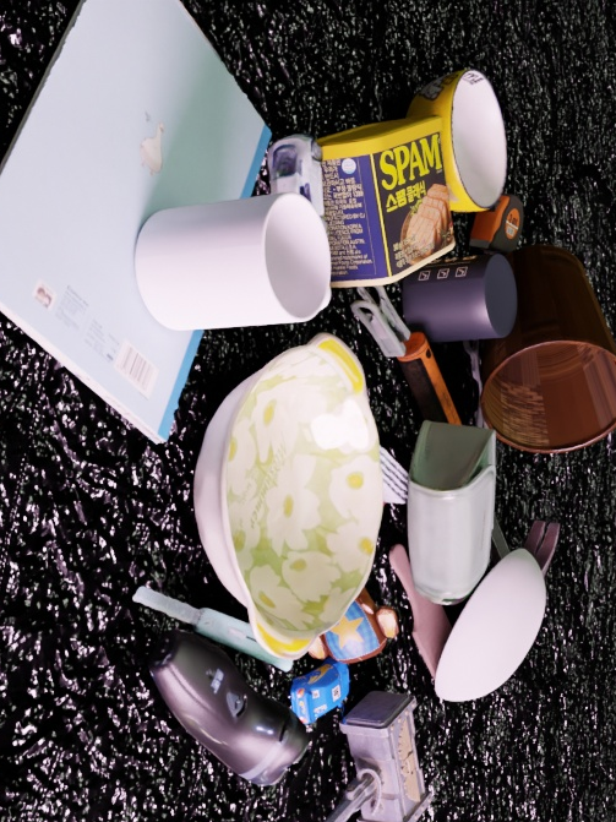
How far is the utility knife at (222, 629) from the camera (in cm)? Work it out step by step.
Opposite edges: (136, 592), (293, 660)
Real size across the view ≈ 11.1 cm
Size in pixels = sqrt((293 - 136)^2 + (660 - 592)^2) = 171 px
Focal length ≈ 1120 px
Distance = focal length * real size / size in pixels = 1120 * 11.1 / 171 = 72.7 cm
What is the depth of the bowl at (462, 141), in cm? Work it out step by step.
Opposite edges: (437, 78), (496, 202)
Real size across the view ≈ 11.8 cm
Size in pixels = sqrt((496 - 437)^2 + (202 - 78)^2) = 137 px
Distance = focal length * real size / size in pixels = 1120 * 11.8 / 137 = 96.5 cm
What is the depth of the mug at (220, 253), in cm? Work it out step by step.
Opposite edges: (134, 271), (330, 255)
Real size across the view ≈ 11.9 cm
Size in pixels = sqrt((330 - 134)^2 + (271 - 255)^2) = 197 px
Distance = focal length * real size / size in pixels = 1120 * 11.9 / 197 = 67.7 cm
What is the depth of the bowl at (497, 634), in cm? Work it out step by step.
Opposite edges: (531, 554), (442, 700)
Real size across the view ≈ 14.9 cm
Size in pixels = sqrt((531 - 442)^2 + (700 - 554)^2) = 171 px
Distance = focal length * real size / size in pixels = 1120 * 14.9 / 171 = 97.6 cm
